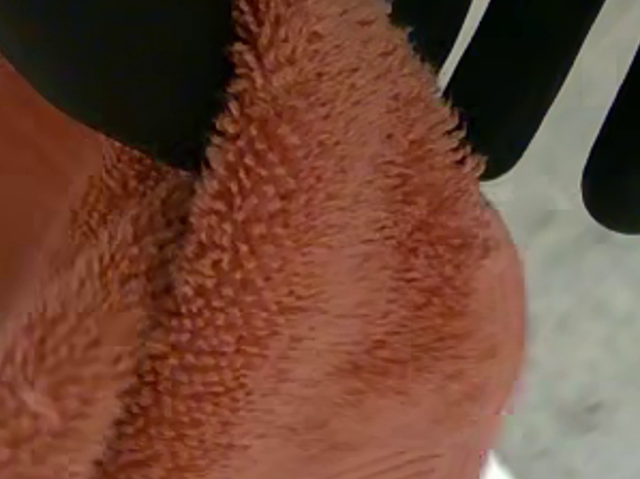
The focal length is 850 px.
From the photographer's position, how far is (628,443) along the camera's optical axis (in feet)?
1.82

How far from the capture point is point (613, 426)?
56.0cm

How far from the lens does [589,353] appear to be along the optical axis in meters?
0.57

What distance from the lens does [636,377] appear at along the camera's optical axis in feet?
1.81

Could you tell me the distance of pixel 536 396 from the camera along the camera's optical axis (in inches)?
23.08

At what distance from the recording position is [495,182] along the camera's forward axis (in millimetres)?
599

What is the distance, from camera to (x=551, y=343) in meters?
0.58

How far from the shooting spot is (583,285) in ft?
1.86

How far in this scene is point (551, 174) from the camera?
0.58 meters

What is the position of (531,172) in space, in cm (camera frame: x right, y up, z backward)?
(14.9, 4.8, -58.3)
